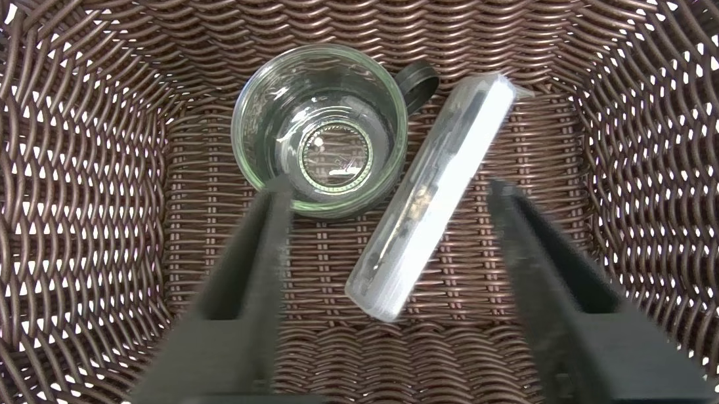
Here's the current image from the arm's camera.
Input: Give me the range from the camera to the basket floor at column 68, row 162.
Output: 0.187 m
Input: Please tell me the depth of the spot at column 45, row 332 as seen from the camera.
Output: 0.171 m
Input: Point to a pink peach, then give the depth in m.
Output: This photo doesn't show any pink peach.
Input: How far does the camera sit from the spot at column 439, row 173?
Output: 0.207 m
